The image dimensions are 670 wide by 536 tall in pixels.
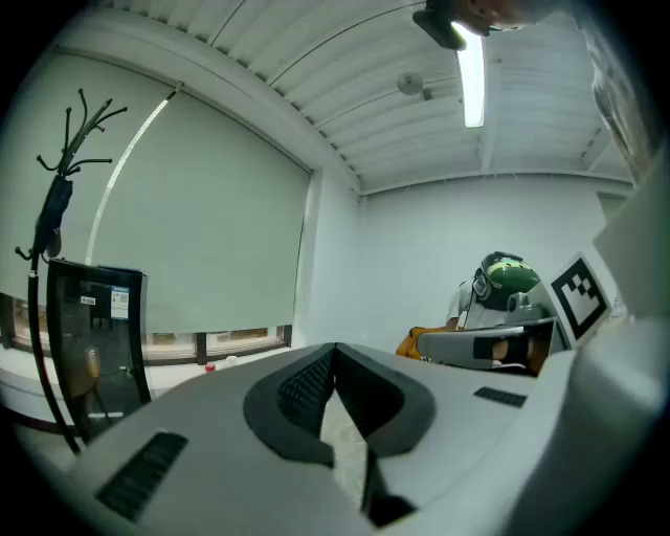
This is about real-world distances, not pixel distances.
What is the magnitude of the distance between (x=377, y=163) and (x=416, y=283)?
1.830m

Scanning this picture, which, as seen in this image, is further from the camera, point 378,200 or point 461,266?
point 378,200

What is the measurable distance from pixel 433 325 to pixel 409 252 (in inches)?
41.34

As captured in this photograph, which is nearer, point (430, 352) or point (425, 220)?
point (430, 352)

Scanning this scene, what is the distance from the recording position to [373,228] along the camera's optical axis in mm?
2471

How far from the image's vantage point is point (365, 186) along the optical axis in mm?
2464

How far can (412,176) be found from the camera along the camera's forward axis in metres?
2.092

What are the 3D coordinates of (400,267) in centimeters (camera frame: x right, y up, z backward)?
(93.2, 1.5, -218.0)

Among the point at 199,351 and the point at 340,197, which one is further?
the point at 340,197

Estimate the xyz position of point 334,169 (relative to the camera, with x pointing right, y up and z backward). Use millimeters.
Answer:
(-17, 1343, -1921)

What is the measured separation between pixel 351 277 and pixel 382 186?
154.9cm

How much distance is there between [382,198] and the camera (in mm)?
2470

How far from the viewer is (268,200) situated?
1382 mm

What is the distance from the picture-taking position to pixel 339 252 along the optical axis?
6.739 ft

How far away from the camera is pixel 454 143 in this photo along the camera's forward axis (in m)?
1.419

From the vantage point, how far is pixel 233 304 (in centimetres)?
111.5

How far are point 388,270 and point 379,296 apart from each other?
16.17 inches

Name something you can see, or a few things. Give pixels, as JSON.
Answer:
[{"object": "coat rack", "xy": [63, 177]}]
